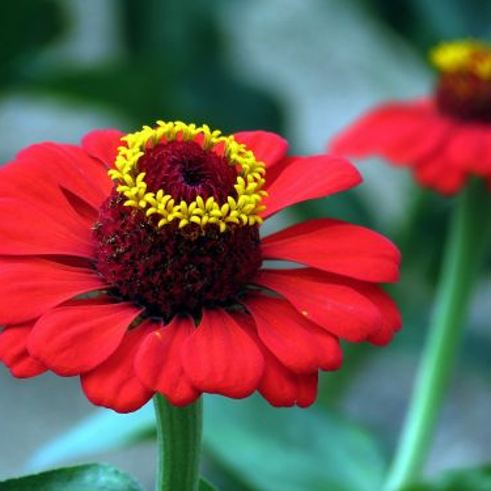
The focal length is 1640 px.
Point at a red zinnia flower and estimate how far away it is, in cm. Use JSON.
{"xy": [173, 267], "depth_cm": 23.8}
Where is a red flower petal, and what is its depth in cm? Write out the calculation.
Pixel: (337, 249)
Opposite edges: (266, 237), (400, 259)
Span in the image = √((400 - 266)² + (259 - 237)²) = 136 px
Actual span ≈ 2.0 cm
Distance from the camera = focal length × actual span / span in the image = 1640 × 2.0 / 136 = 24.1 cm
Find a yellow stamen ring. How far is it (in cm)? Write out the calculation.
Pixel: (199, 206)
Opposite edges: (115, 160), (265, 195)
Span in the image = √((265 - 115)² + (195 - 160)²) = 154 px
Actual span ≈ 2.3 cm
Distance from the camera = focal length × actual span / span in the image = 1640 × 2.3 / 154 = 24.5 cm
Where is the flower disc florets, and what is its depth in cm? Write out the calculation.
Pixel: (181, 219)
Opposite edges: (163, 316), (199, 127)
Span in the image = √((199 - 163)² + (316 - 127)²) = 192 px
Actual span ≈ 2.8 cm
Distance from the camera = focal length × actual span / span in the image = 1640 × 2.8 / 192 = 23.9 cm
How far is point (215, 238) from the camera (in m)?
0.241
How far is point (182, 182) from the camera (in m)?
0.240
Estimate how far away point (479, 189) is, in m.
0.335
